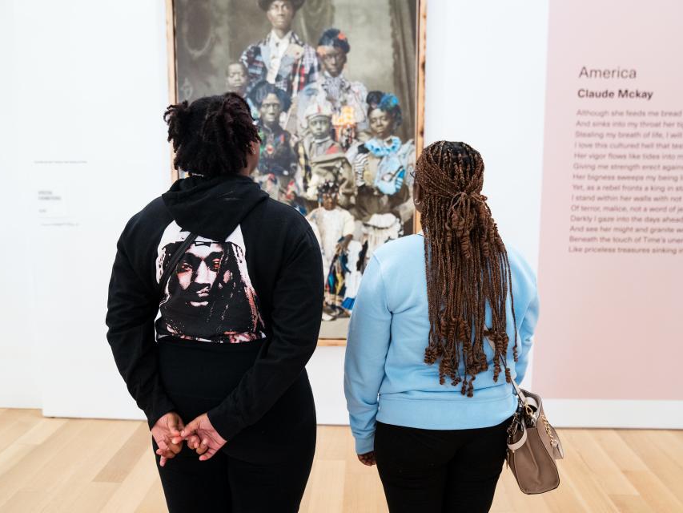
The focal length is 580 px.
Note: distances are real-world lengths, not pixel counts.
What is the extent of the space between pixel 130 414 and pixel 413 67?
2727 millimetres

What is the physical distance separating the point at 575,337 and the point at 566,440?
60 cm

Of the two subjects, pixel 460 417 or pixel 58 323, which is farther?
pixel 58 323

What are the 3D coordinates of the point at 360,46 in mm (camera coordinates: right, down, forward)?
(108, -1180, 3247)

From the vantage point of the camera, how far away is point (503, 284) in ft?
5.15

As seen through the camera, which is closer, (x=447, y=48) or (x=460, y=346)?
(x=460, y=346)

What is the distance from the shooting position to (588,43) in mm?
3255

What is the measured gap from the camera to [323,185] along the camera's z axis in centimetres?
336

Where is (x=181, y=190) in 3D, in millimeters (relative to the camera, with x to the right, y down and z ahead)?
(-416, -171, 1498)

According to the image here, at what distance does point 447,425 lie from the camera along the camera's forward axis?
5.09ft

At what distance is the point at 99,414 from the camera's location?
3.66m

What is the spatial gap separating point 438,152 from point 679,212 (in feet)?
8.33

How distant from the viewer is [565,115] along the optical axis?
332 centimetres

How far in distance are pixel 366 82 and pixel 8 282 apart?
2.63m

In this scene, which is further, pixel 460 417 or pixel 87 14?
pixel 87 14

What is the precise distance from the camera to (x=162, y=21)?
10.9 feet

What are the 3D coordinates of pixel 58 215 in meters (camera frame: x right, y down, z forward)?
(-1.71, -0.25, 3.49)

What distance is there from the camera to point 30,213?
3.50 metres

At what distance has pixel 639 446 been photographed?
3323 millimetres

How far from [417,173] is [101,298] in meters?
2.64

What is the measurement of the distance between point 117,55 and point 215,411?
2629 mm
